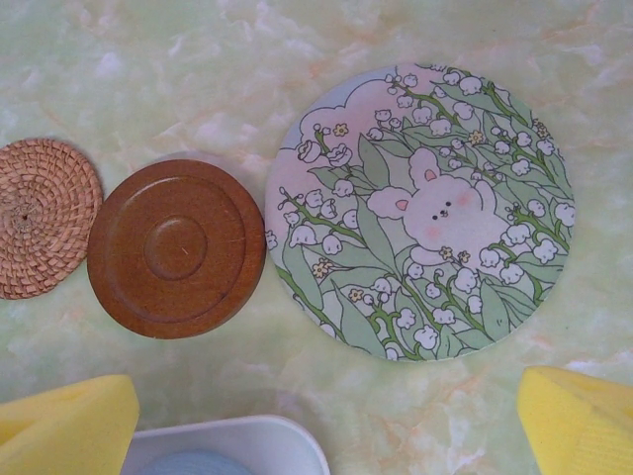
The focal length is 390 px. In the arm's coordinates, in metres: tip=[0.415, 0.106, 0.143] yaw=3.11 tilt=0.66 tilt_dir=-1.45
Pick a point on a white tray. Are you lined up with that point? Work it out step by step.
White tray: pixel (269, 444)
Where the gripper would land, going straight down: (353, 351)
Offset right in the picture ≈ -0.048 m
Offset up in the picture ≈ -0.048 m
Picture right, in the arm's axes = (cos(yaw), sin(yaw)) = (cos(3.11), sin(3.11)) = (-1.000, 0.032)
Picture up, in the arm's axes = (-sin(yaw), cos(yaw)) = (-0.032, -1.000)
Move = offset right × picture right + offset up × picture up = -0.048 × (-1.000, 0.032) + (-0.048) × (-0.032, -1.000) = (0.050, 0.046) m
Target = tip + move = (0.415, 0.106) + (0.050, 0.046) = (0.465, 0.152) m
Length of the move = √(0.050² + 0.046²) = 0.068 m
Lined up (within 0.02 m)? 0.068 ≥ 0.02, so no
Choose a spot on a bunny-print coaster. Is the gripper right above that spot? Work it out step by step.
Bunny-print coaster: pixel (420, 210)
Where the gripper would land, going straight down: (353, 351)
Offset right in the picture ≈ 0.043 m
Offset up in the picture ≈ 0.079 m
Picture right, in the arm's axes = (cos(yaw), sin(yaw)) = (cos(3.11), sin(3.11)) = (-1.000, 0.032)
Picture up, in the arm's axes = (-sin(yaw), cos(yaw)) = (-0.032, -1.000)
Move = offset right × picture right + offset up × picture up = 0.043 × (-1.000, 0.032) + 0.079 × (-0.032, -1.000) = (-0.046, -0.078) m
Target = tip + move = (0.415, 0.106) + (-0.046, -0.078) = (0.369, 0.028) m
Length of the move = √((-0.046)² + (-0.078)²) = 0.091 m
Lined up (within 0.02 m)? 0.091 ≥ 0.02, so no
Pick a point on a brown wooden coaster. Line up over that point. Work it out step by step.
Brown wooden coaster: pixel (176, 251)
Where the gripper would land, going straight down: (353, 351)
Offset right in the picture ≈ -0.104 m
Offset up in the picture ≈ 0.061 m
Picture right, in the arm's axes = (cos(yaw), sin(yaw)) = (cos(3.11), sin(3.11)) = (-1.000, 0.032)
Picture up, in the arm's axes = (-sin(yaw), cos(yaw)) = (-0.032, -1.000)
Move = offset right × picture right + offset up × picture up = -0.104 × (-1.000, 0.032) + 0.061 × (-0.032, -1.000) = (0.102, -0.064) m
Target = tip + move = (0.415, 0.106) + (0.102, -0.064) = (0.517, 0.042) m
Length of the move = √(0.102² + (-0.064)²) = 0.120 m
Lined up already (within 0.02 m)? 0.120 ≥ 0.02, so no
